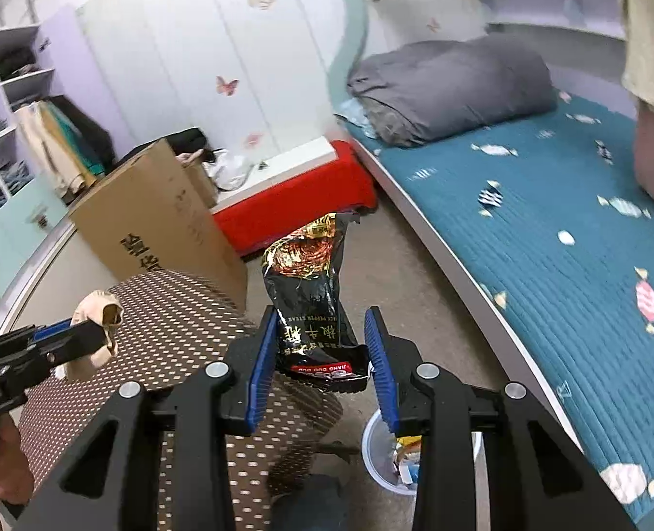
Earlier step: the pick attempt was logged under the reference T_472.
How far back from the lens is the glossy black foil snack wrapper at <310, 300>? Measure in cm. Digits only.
10.8
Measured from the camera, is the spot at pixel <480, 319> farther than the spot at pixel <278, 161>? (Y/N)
N
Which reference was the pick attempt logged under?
T_472
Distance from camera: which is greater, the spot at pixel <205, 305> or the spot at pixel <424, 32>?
spot at pixel <424, 32>
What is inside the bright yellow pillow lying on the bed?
The pillow on the bed is grey, not yellow, and its filling can't be seen.
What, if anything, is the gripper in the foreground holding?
It is holding a shiny packet between its two fingers.
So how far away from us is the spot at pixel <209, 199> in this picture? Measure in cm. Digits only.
138.7
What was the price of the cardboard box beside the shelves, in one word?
Unknown
